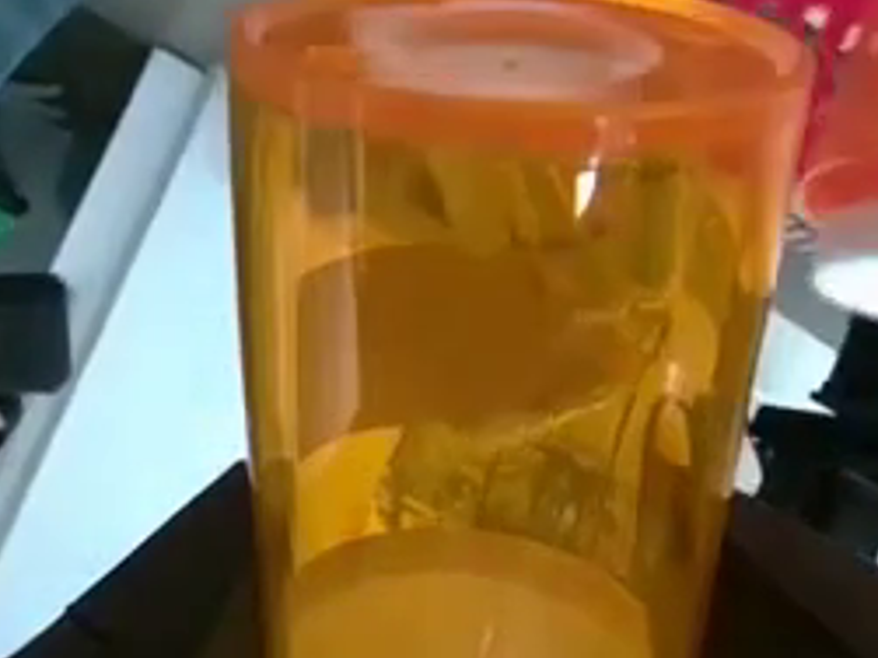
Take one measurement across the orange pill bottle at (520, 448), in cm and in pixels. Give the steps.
True size ≈ 3.5 cm
Endpoints: (250, 448), (736, 448)
Size in pixels = 736 − 250 = 486 px
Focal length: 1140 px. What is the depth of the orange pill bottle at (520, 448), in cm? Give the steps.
Distance from the camera = focal length × true size / size in pixels = 1140 × 3.5 / 486 = 8.2 cm
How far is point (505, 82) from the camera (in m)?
0.071
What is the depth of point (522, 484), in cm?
7.8
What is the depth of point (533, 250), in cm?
7.1
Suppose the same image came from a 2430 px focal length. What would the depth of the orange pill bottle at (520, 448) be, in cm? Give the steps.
Distance from the camera = focal length × true size / size in pixels = 2430 × 3.5 / 486 = 17.5 cm
